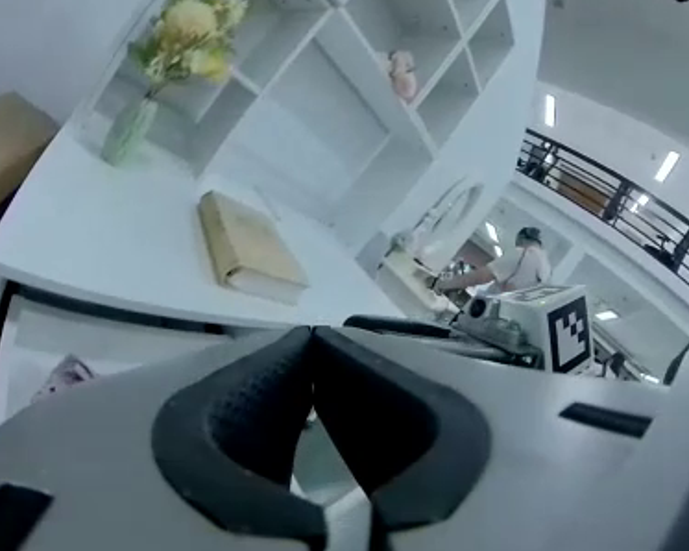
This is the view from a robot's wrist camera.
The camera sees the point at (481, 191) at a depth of 217.5 centimeters.
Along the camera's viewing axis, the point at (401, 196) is 113.3 centimeters out.
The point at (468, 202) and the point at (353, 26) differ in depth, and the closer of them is the point at (353, 26).
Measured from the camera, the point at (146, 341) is 37.3 centimeters away.
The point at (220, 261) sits 39.4 centimeters from the camera.
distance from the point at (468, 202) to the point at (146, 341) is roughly 239.9 centimeters
